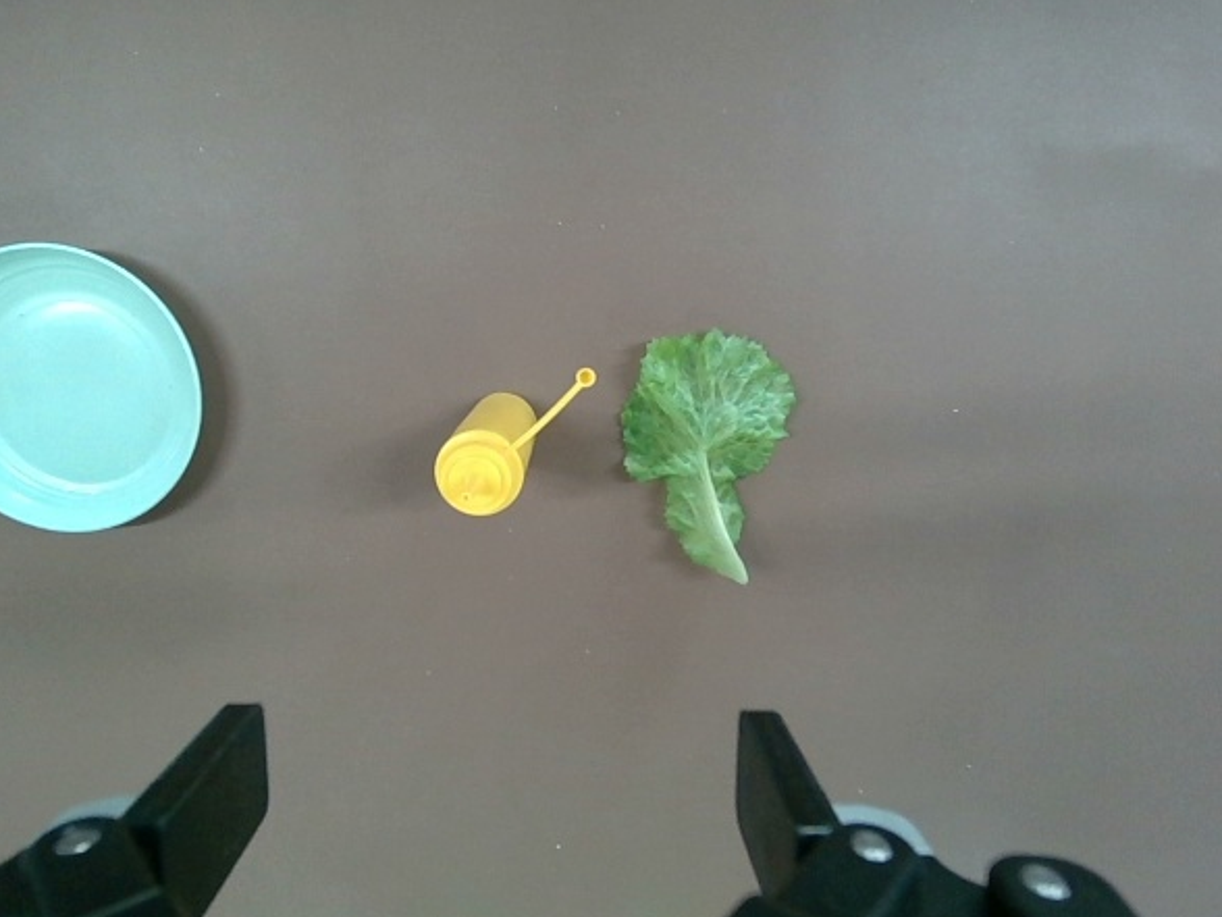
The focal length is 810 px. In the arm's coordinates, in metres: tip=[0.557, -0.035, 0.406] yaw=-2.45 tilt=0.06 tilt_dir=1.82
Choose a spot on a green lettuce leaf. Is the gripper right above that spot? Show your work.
Green lettuce leaf: pixel (707, 410)
Going straight down, the gripper lands at: (556, 420)
Error right in the picture ≈ 0.102 m
Error up in the picture ≈ 0.009 m
Picture right, in the arm's axes = (cos(yaw), sin(yaw)) = (cos(-2.45), sin(-2.45)) = (-0.770, -0.638)
Picture up, in the arm's axes = (-sin(yaw), cos(yaw)) = (0.638, -0.770)
Move = error right × picture right + error up × picture up = 0.102 × (-0.770, -0.638) + 0.009 × (0.638, -0.770) = (-0.073, -0.072) m
Goal = tip + move = (0.557, -0.035) + (-0.073, -0.072) = (0.484, -0.107) m
Length of the move = √((-0.073)² + (-0.072)²) = 0.103 m
Lined up (within 0.02 m)? 0.103 ≥ 0.02, so no
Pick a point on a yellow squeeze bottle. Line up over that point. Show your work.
Yellow squeeze bottle: pixel (481, 468)
Going straight down, the gripper lands at: (556, 420)
Error right in the picture ≈ -0.036 m
Error up in the picture ≈ -0.001 m
Picture right, in the arm's axes = (cos(yaw), sin(yaw)) = (cos(-2.45), sin(-2.45)) = (-0.770, -0.638)
Picture up, in the arm's axes = (-sin(yaw), cos(yaw)) = (0.638, -0.770)
Move = error right × picture right + error up × picture up = -0.036 × (-0.770, -0.638) + (-0.001) × (0.638, -0.770) = (0.027, 0.024) m
Goal = tip + move = (0.557, -0.035) + (0.027, 0.024) = (0.584, -0.011) m
Length of the move = √(0.027² + 0.024²) = 0.036 m
Lined up already (within 0.02 m)? 0.036 ≥ 0.02, so no
